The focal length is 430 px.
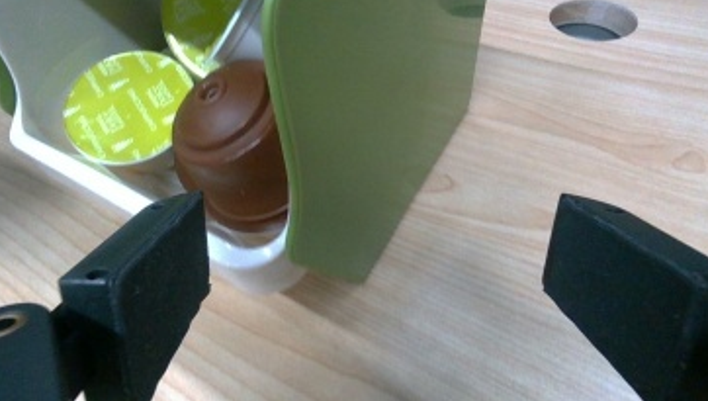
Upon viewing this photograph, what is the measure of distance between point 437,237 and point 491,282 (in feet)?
0.09

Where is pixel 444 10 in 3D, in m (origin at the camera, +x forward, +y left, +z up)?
(0.143, -0.030, 0.064)

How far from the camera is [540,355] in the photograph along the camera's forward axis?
151 mm

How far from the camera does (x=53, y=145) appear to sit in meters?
0.15

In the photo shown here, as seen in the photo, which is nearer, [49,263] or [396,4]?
[396,4]

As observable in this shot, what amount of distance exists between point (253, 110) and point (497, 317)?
0.12 metres

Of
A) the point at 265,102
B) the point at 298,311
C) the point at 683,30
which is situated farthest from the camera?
the point at 683,30

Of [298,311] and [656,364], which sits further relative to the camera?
[298,311]

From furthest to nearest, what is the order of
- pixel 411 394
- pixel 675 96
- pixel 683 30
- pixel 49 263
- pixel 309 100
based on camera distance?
1. pixel 683 30
2. pixel 675 96
3. pixel 49 263
4. pixel 411 394
5. pixel 309 100

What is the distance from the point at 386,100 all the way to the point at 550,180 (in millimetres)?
108

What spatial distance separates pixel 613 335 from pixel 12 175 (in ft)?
0.94

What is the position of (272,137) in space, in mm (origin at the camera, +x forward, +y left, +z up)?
(118, 23, 18)

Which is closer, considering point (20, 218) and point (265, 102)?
point (265, 102)

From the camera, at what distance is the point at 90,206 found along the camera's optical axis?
211mm

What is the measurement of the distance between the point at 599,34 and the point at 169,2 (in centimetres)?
27.9

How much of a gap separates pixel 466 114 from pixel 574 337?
0.12 meters

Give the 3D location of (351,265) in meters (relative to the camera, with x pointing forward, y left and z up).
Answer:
(0.152, 0.001, -0.023)

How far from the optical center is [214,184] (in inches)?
4.27

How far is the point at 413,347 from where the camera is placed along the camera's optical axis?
15.6cm

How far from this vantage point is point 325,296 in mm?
171

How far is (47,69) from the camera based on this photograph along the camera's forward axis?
15.8 cm

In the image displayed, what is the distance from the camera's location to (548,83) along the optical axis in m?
0.24

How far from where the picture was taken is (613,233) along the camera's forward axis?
7.5 centimetres
